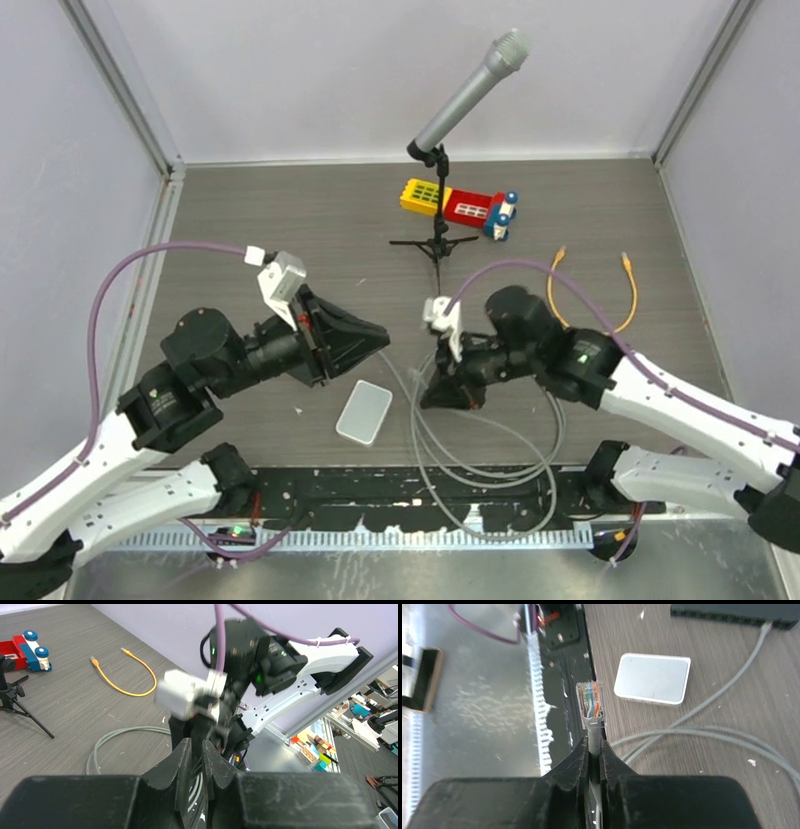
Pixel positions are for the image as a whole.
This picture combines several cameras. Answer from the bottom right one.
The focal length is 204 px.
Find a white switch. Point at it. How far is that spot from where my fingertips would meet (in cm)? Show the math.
Where the fingertips would meet: pixel (594, 743), depth ≈ 14.9 cm
White switch: pixel (652, 678), depth ≈ 30.0 cm
Ahead = object depth - fingertip depth = 30.0 - 14.9 = 15.1 cm
Right of the fingertips ≈ 8.3 cm
Down from the fingertips ≈ -7.8 cm
Straight-line distance = √(ahead² + right² + down²) = √(15.1² + 8.3² + (-7.8)²) = 18.9 cm
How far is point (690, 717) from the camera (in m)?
0.295
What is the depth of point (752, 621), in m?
0.275
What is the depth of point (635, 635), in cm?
34.3
